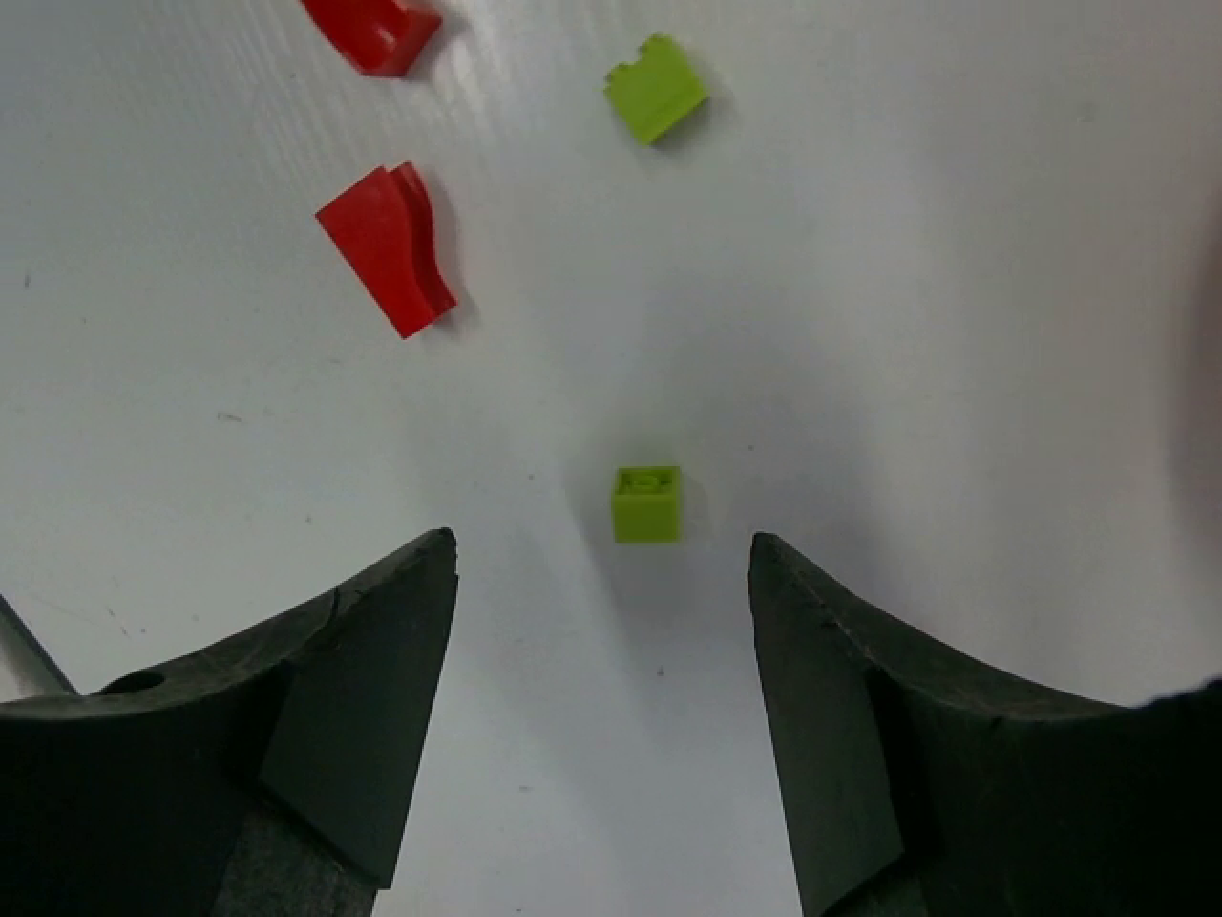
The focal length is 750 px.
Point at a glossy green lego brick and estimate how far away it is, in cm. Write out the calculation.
Location: (655, 90)
Endpoints: (621, 114), (687, 61)
Span in the image = √((687 - 621)² + (114 - 61)²) = 85 px
Real span ≈ 1.5 cm
Distance from the camera = focal length × real span / span in the image = 750 × 1.5 / 85 = 13.2 cm
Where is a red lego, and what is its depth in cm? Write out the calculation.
Location: (379, 224)
Endpoints: (357, 182), (448, 309)
Span in the image = √((448 - 357)² + (309 - 182)²) = 156 px
Real span ≈ 3.3 cm
Distance from the camera = focal length × real span / span in the image = 750 × 3.3 / 156 = 15.9 cm
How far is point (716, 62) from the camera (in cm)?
15.0
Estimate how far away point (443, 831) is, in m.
0.259
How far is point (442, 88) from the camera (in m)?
0.158
